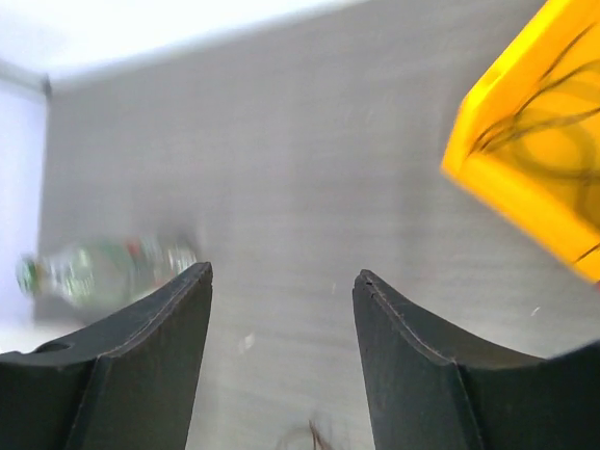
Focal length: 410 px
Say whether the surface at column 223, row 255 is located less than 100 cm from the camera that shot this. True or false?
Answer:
True
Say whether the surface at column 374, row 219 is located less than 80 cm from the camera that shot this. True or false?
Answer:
True
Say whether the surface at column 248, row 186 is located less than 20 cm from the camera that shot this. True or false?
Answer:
False
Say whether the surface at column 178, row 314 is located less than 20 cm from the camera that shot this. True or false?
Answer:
True
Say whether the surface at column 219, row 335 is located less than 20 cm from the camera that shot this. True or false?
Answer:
False
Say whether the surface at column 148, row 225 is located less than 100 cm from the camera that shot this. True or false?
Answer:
True
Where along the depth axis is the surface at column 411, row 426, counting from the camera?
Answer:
8.3 cm
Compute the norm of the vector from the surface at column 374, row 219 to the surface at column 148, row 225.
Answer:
28.7 cm
